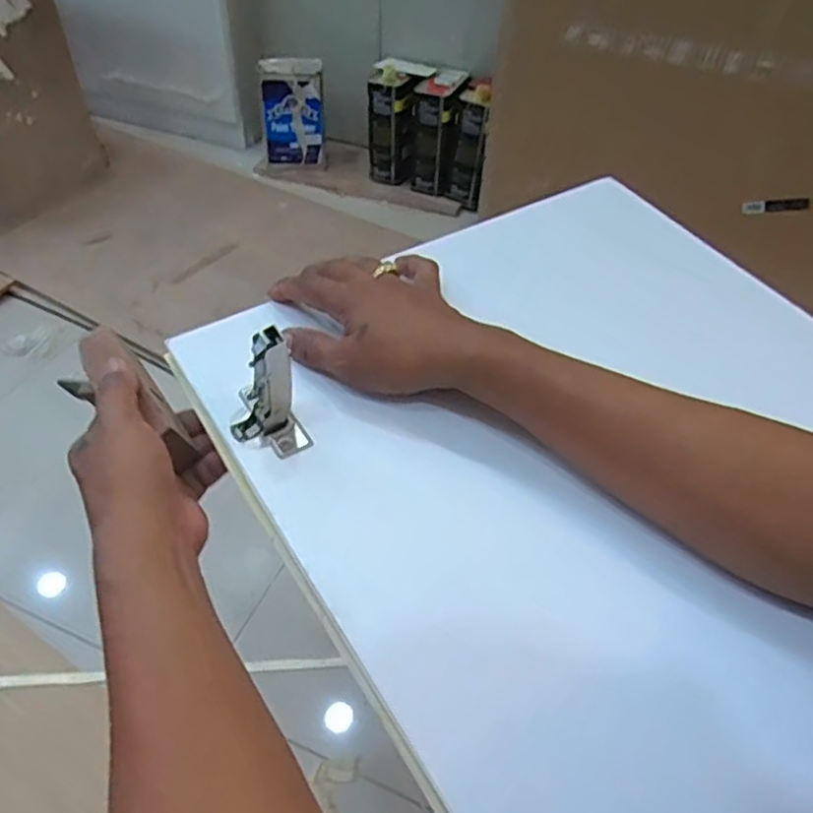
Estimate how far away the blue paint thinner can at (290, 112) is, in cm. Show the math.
Endpoints: (290, 57), (293, 166)
True size ≈ 27.6 cm
Size in pixels = √((293 - 290)² + (166 - 57)²) = 109 px
Focal length ≈ 660 px
Distance from the camera = focal length × true size / size in pixels = 660 × 27.6 / 109 = 167.1 cm
